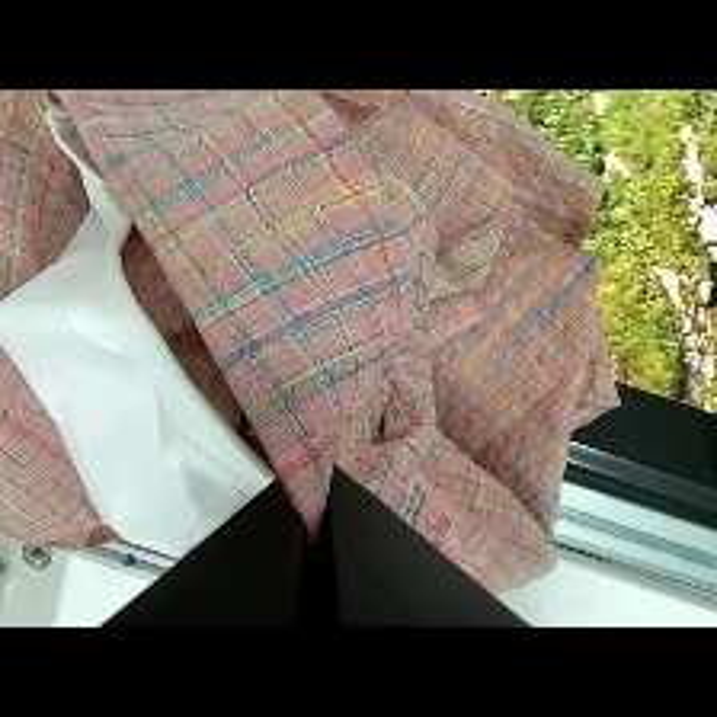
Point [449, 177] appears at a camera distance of 33.0 centimetres.
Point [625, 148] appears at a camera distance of 36.0 centimetres.
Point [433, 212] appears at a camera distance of 33.1 centimetres.
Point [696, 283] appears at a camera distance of 37.2 centimetres.
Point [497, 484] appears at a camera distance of 37.4 centimetres.
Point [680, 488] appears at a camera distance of 41.0 centimetres.
